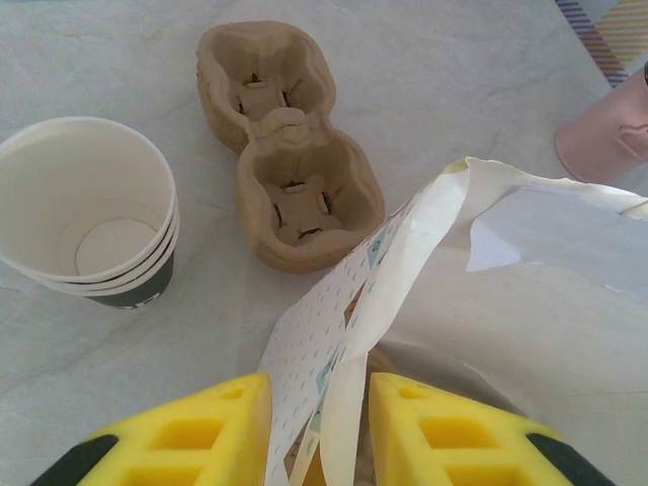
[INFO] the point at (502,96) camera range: 0.507 m
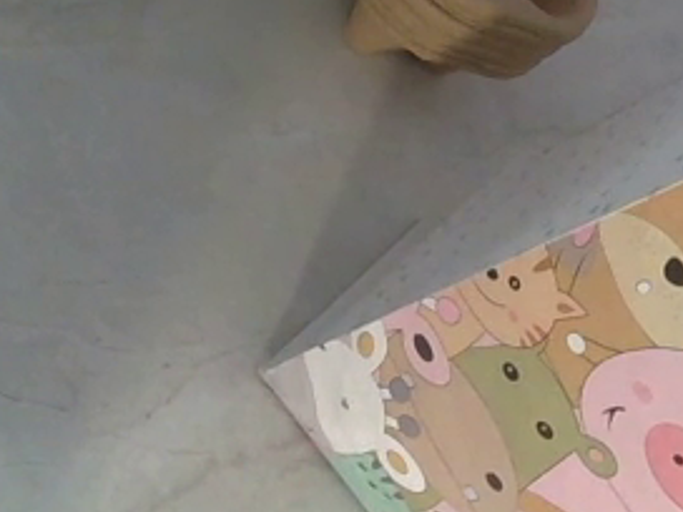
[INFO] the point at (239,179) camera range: 0.384 m
